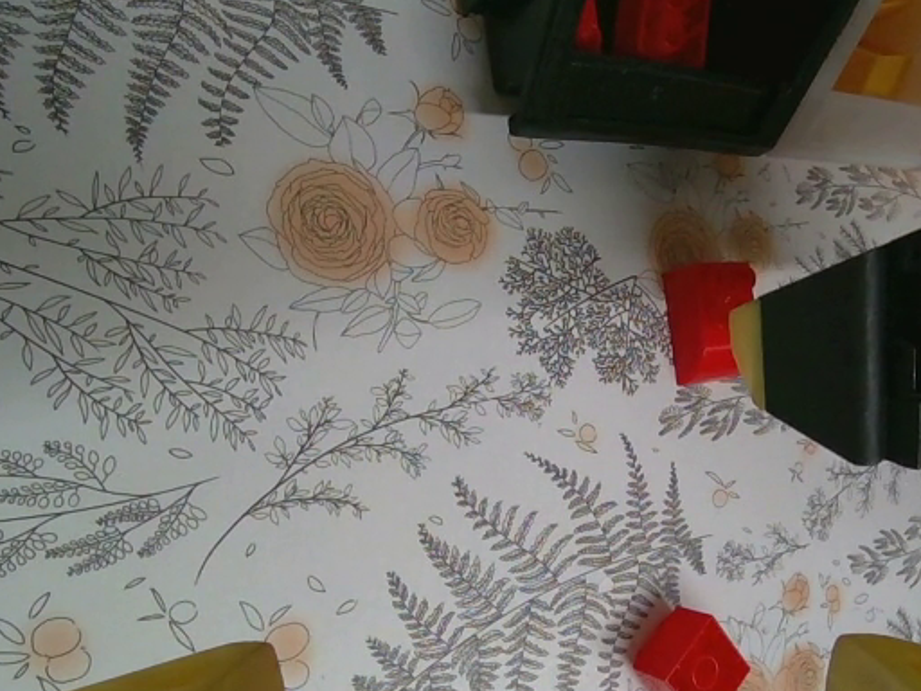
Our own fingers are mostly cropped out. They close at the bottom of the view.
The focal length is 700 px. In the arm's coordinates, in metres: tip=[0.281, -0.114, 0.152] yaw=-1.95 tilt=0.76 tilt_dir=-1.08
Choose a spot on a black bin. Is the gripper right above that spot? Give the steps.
Black bin: pixel (679, 89)
Going straight down, the gripper lands at: (313, 572)
Gap right in the image ≈ 0.110 m
Gap up in the image ≈ 0.161 m
Image right, in the arm's axes = (cos(yaw), sin(yaw)) = (cos(-1.95), sin(-1.95)) = (-0.370, -0.929)
Image up, in the arm's axes = (-sin(yaw), cos(yaw)) = (0.929, -0.370)
Move = gap right × image right + gap up × image up = 0.110 × (-0.370, -0.929) + 0.161 × (0.929, -0.370) = (0.109, -0.162) m
Target = tip + move = (0.281, -0.114) + (0.109, -0.162) = (0.390, -0.276) m
Length of the move = √(0.109² + (-0.162)²) = 0.195 m
Lined up (within 0.02 m)? 0.195 ≥ 0.02, so no
